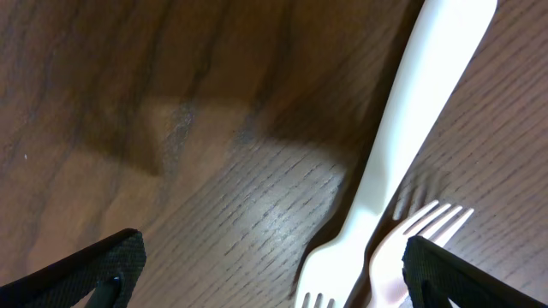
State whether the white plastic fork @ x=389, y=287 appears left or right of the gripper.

right

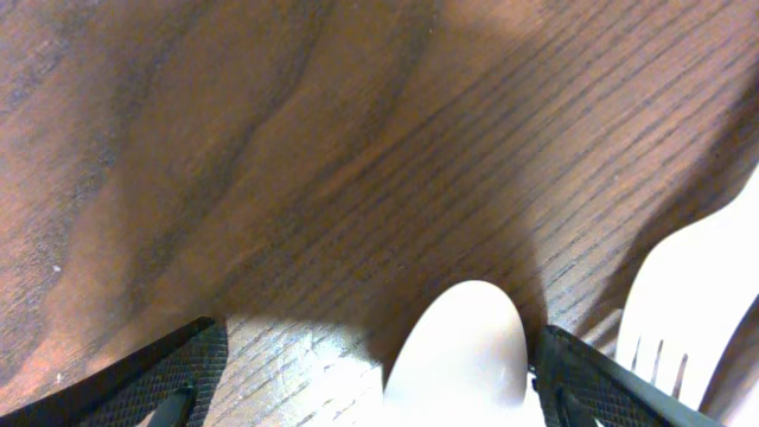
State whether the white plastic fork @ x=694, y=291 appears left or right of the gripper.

right

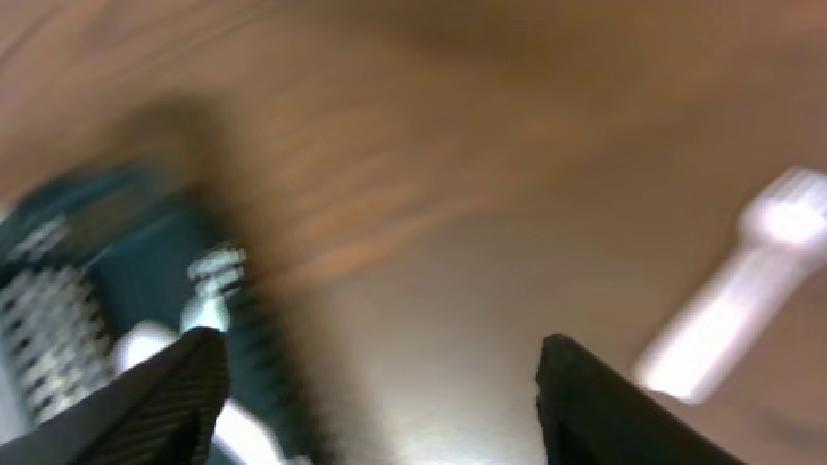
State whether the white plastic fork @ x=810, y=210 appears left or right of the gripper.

right

